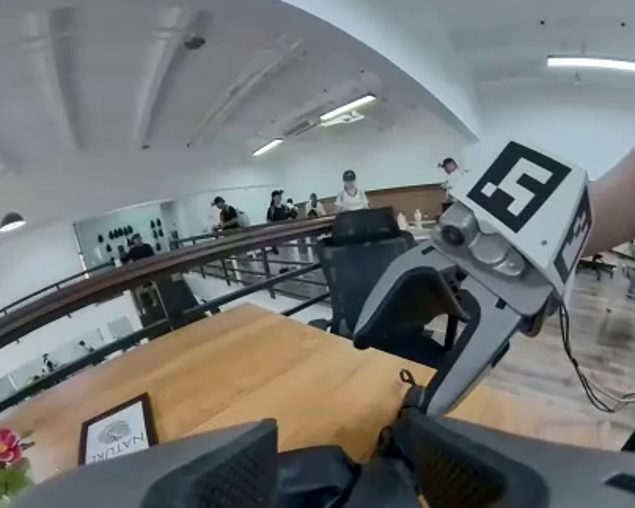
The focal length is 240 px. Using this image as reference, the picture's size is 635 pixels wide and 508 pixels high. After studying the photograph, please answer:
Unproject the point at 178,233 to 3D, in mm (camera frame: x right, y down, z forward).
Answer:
(-3131, -548, 5136)

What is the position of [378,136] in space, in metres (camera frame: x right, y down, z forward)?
(1.183, -2.467, 4.715)

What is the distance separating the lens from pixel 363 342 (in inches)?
7.03

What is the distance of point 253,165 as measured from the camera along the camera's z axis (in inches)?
242.43

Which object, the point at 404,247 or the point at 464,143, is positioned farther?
the point at 464,143

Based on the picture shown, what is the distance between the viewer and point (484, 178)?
0.447 feet

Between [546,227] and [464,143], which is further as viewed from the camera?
[464,143]

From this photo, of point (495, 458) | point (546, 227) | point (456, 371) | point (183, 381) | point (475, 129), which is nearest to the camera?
point (495, 458)

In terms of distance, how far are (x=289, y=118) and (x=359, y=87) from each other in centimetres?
162.3

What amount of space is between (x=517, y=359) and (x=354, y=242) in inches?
54.52

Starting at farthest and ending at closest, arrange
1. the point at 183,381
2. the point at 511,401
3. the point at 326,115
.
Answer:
the point at 326,115
the point at 183,381
the point at 511,401

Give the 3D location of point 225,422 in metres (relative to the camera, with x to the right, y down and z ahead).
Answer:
(-0.153, 0.255, 0.304)

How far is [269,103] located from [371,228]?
4.23m

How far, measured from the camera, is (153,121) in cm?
386.6

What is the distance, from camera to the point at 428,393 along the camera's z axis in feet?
0.40

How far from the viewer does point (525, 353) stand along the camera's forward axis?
47.29 inches

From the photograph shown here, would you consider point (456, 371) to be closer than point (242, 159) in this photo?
Yes

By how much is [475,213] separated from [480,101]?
192.64 inches

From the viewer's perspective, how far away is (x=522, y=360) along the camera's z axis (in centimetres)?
114.0

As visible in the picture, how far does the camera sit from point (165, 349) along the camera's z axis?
57.2cm

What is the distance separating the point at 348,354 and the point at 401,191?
488.5 cm

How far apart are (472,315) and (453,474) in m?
0.11

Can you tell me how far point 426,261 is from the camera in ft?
0.59
